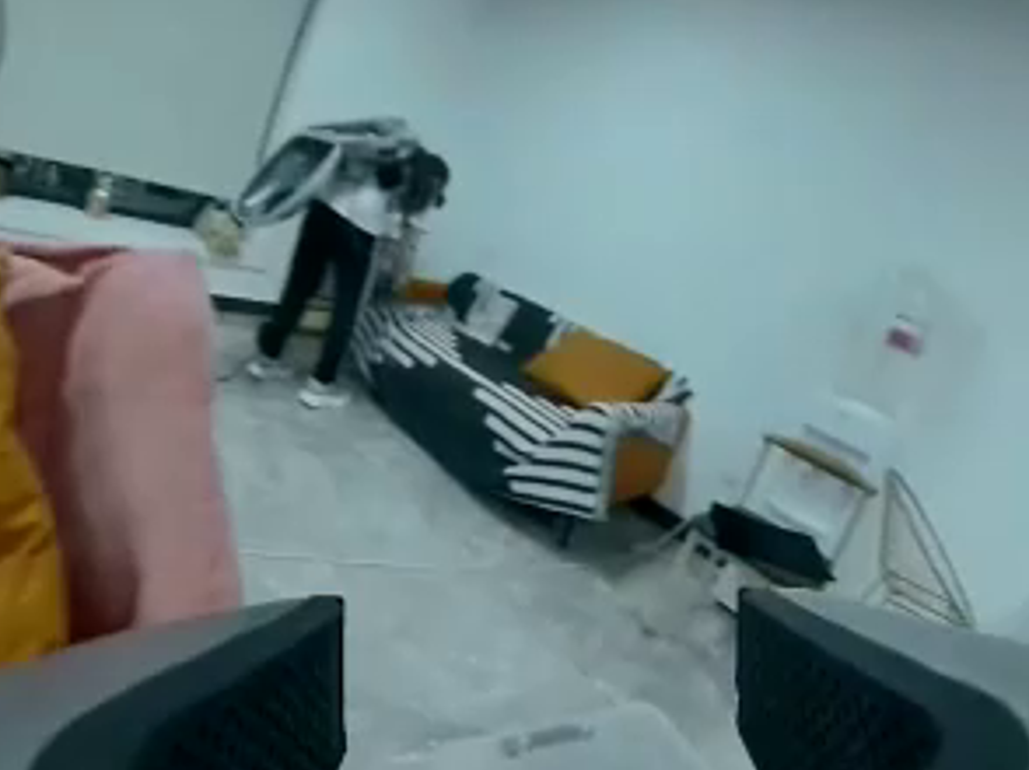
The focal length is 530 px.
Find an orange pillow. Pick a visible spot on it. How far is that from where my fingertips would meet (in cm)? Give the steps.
Where the fingertips would meet: pixel (597, 570), depth: about 11.0 cm
Orange pillow: pixel (586, 365), depth: about 227.6 cm
Ahead = object depth - fingertip depth = 227.6 - 11.0 = 216.6 cm
Right of the fingertips: about 10.0 cm
Down from the fingertips: about 11.6 cm
Total distance = sqrt(ahead^2 + right^2 + down^2) = sqrt(216.6^2 + 10.0^2 + 11.6^2) = 217.1 cm
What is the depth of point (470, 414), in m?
2.041
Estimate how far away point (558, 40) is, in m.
2.858
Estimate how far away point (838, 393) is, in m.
1.689
